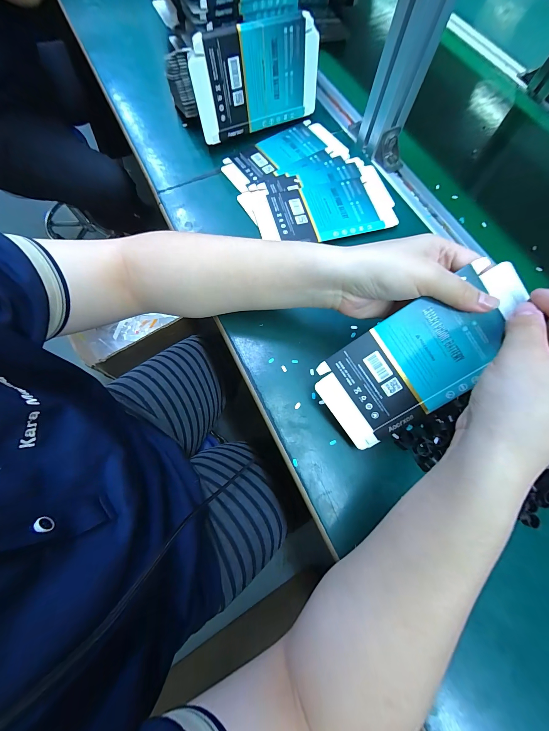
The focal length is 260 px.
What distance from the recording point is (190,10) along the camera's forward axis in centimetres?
34.6

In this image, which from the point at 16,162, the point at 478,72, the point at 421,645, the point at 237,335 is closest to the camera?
the point at 421,645

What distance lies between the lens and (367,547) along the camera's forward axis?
0.635 ft

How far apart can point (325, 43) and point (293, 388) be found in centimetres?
64.1

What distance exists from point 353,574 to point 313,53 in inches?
22.56

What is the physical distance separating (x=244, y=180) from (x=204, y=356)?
0.346 meters

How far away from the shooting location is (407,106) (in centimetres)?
33.3

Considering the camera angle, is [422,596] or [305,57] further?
[305,57]

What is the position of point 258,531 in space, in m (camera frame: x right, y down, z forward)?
(-0.026, 0.270, 0.421)

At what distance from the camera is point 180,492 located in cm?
32.9

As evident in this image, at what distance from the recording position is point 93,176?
0.749m

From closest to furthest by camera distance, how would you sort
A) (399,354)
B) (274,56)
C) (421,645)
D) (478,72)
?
(421,645), (399,354), (274,56), (478,72)

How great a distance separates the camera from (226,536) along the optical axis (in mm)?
392

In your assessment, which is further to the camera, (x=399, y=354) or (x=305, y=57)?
(x=305, y=57)

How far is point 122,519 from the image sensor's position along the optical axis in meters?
0.223

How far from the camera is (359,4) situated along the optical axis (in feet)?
1.575

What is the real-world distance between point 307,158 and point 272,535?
584 mm

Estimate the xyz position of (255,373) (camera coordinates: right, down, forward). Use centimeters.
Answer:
(-2.0, 0.9, 27.5)

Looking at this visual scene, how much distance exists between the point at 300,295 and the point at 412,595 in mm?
221

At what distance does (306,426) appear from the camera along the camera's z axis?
0.259 metres

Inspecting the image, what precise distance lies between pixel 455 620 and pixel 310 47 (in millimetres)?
580

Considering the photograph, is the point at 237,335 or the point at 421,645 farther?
the point at 237,335

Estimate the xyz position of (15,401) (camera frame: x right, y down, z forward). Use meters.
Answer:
(-0.190, 0.027, 0.191)
